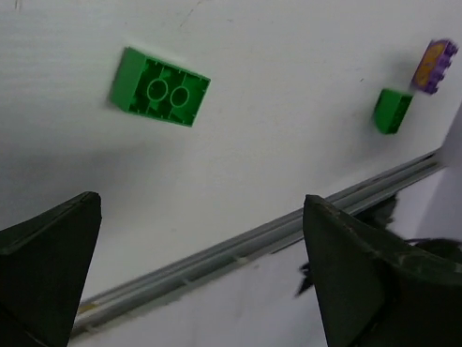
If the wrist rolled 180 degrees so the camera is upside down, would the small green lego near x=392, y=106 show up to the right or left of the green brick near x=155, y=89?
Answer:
left
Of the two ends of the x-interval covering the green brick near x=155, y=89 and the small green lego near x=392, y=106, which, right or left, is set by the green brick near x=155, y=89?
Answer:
left
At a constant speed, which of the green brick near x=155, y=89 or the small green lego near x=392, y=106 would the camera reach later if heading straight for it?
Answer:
the small green lego
